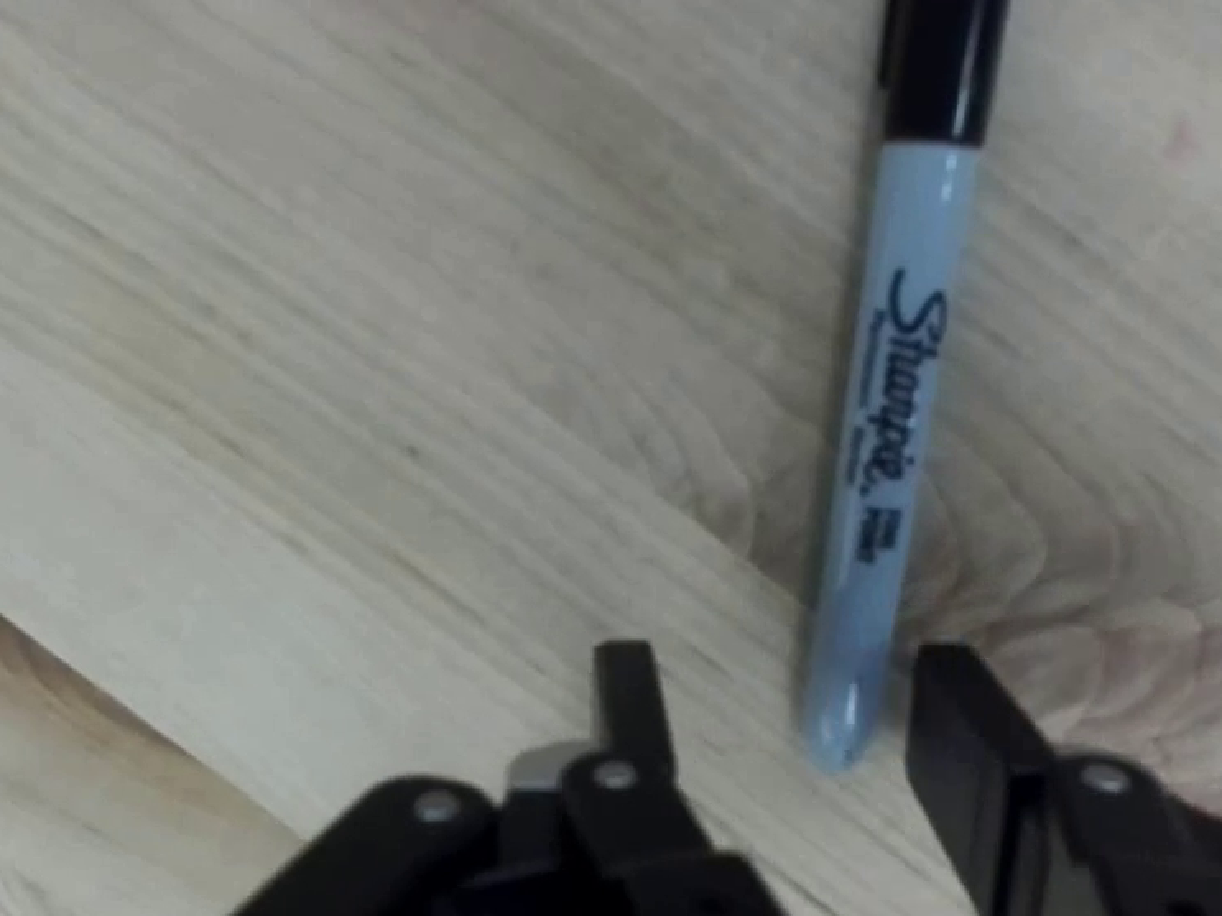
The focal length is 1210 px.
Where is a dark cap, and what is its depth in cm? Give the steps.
Position in the image: (938, 63)
Opposite edges: (879, 64), (996, 73)
Span in pixels = √((996 - 879)² + (73 - 64)²) = 117 px
Physical span ≈ 1.4 cm
Depth = focal length × physical span / span in pixels = 1210 × 1.4 / 117 = 14.5 cm
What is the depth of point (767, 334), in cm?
16.9
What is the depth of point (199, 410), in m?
0.189
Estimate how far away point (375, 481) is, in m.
0.186
